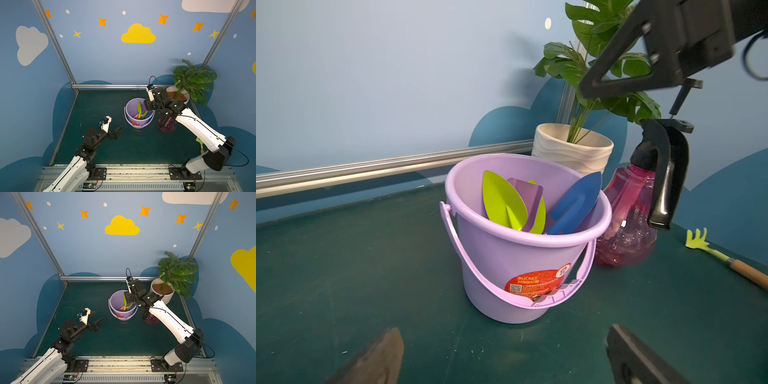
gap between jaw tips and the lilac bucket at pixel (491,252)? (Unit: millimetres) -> Approximately 120 mm
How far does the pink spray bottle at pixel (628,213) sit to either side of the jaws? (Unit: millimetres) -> 212 mm to the right
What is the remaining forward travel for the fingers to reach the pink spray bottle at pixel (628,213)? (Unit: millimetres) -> Approximately 262 mm
